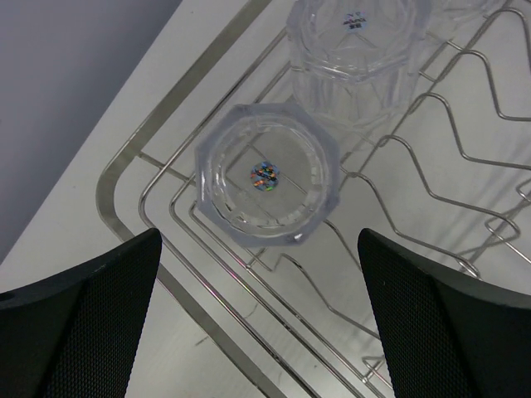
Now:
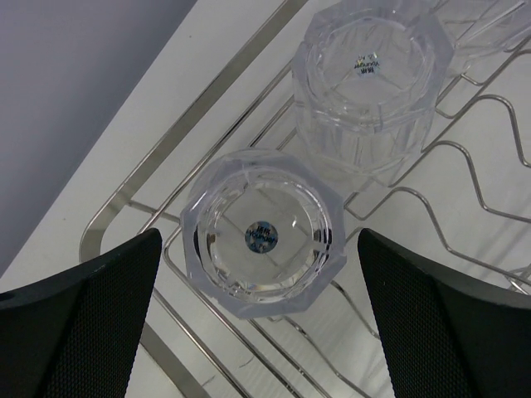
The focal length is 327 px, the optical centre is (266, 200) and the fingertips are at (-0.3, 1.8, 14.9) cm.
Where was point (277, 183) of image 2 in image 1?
[280, 128]
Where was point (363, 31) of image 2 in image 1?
out of view
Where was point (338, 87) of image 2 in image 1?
[329, 41]
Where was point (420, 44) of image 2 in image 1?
[402, 1]
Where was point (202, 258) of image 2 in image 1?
[212, 194]
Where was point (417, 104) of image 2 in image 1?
[400, 54]
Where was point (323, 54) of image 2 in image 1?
[316, 12]
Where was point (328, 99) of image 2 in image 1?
[320, 52]
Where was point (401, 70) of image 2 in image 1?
[386, 24]
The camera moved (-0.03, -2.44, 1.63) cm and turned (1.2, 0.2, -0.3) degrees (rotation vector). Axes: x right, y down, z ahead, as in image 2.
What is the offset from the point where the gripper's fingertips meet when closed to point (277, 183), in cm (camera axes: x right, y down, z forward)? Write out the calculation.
In image 1: (280, 128)
Lens distortion: small
Without the rotation = (280, 128) rotated by (-1.2, -0.2, 0.3) degrees = (279, 135)
Parallax in y = 135 - 183 = -48 px
Pixels from centre = 135 - 200 = -65 px
Depth = (focal length × move down - pixels from centre × move ahead) / parallax = (327 × (-2.44) - (-65) × 1.63) / (-48) = (-797.88 - (-105.95)) / (-48) = -691.93 / (-48) = 14.4 cm
Right of the camera = (x - centre x) × depth / focal length = (277 - 266) × 14.4 / 327 = 0.5 cm
Down from the camera = (y - centre y) × depth / focal length = (183 - 200) × 14.4 / 327 = -0.7 cm
From the fingertips = (right, down, depth) - fingertips = (0.5, -0.7, 14.4) - (-0.3, 1.8, 14.9) = (0.8, -2.5, -0.5) cm
Between the fingers? no
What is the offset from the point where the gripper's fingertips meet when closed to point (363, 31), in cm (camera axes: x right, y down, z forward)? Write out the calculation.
In image 1: out of view, so can't triangulate
Depth by eye ≈ 14.6 cm
Right of the camera = (x - centre x) × depth / focal length = (363 - 266) × 14.6 / 327 = 4.3 cm
Down from the camera = (y - centre y) × depth / focal length = (31 - 200) × 14.6 / 327 = -7.5 cm
From the fingertips = (right, down, depth) - fingertips = (4.3, -7.5, 14.6) - (-0.3, 1.8, 14.9) = (4.6, -9.3, -0.3) cm
Between the fingers? no
